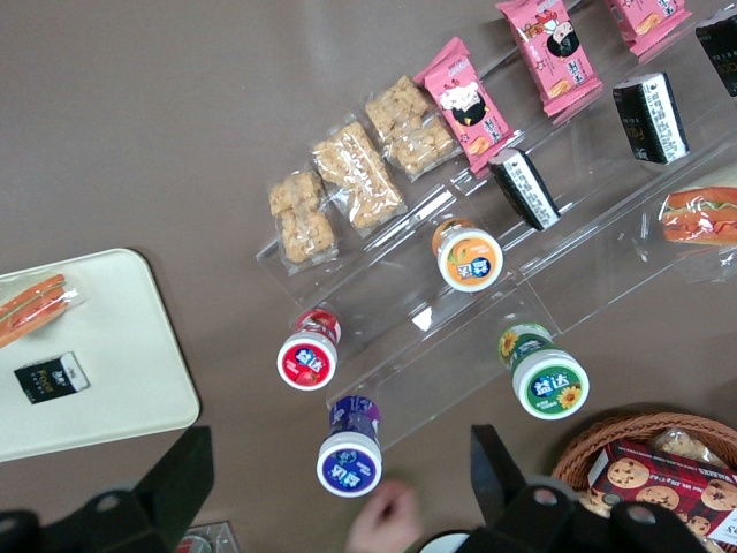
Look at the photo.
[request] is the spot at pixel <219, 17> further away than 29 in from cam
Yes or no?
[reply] No.
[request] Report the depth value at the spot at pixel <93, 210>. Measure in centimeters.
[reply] About 56 cm from the camera.
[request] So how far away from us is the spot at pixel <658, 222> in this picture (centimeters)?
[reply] 39 cm or so.
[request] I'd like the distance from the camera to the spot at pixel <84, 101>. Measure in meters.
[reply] 0.52 m.
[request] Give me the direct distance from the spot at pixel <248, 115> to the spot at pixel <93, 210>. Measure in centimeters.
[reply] roughly 23 cm
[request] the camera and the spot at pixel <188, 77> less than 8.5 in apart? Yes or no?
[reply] No.
